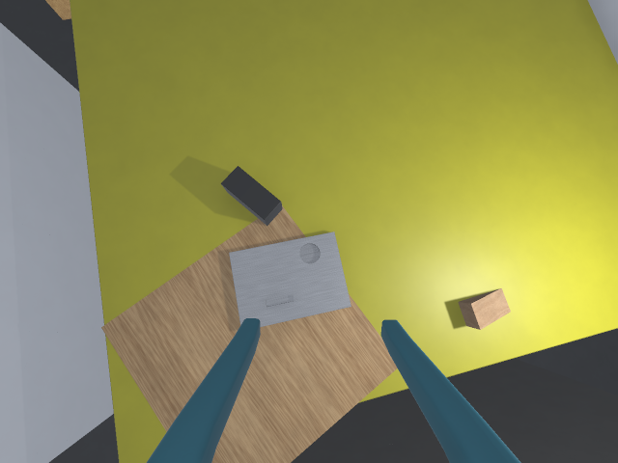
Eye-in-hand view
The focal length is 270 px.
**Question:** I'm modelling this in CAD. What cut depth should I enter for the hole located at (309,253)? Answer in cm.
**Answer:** Approximately 0.7 cm.

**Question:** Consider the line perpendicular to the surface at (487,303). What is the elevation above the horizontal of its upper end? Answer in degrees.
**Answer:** Approximately 68°.

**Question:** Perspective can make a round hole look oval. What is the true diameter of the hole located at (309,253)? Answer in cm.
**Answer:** Approximately 3.5 cm.

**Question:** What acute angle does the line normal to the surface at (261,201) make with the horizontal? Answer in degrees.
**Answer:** Approximately 90°.

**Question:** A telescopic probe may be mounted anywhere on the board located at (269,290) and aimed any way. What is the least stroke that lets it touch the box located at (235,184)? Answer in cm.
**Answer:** Approximately 3.4 cm.

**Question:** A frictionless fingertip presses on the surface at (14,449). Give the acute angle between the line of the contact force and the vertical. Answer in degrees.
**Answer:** Approximately 90°.

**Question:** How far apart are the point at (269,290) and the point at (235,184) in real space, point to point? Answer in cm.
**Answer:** Approximately 18.1 cm.

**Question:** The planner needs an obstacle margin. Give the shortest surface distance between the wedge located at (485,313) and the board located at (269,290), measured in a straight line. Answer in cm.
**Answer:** Approximately 19.0 cm.

